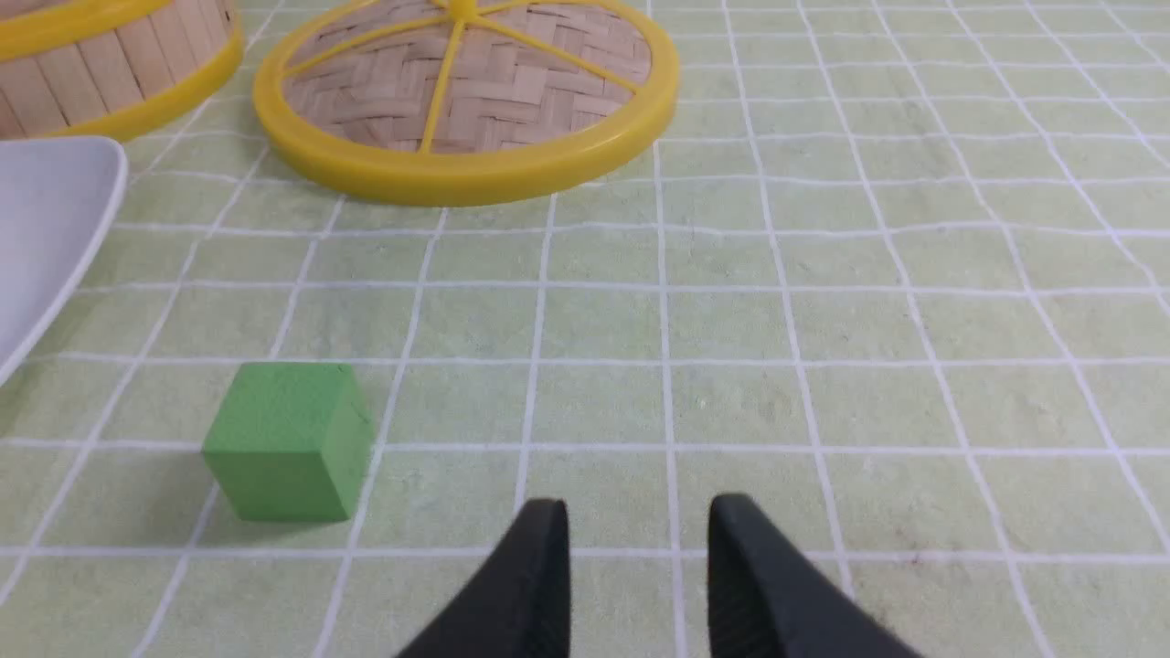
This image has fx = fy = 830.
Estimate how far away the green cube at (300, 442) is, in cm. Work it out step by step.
True size ≈ 5.1 cm
Edges: (204, 442), (371, 442)
Size in pixels = 371 - 204 = 167 px
Depth = focal length * true size / size in pixels = 830 * 5.1 / 167 = 25.3 cm
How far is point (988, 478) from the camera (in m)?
0.266
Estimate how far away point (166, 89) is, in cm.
42.7
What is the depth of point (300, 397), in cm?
24.6
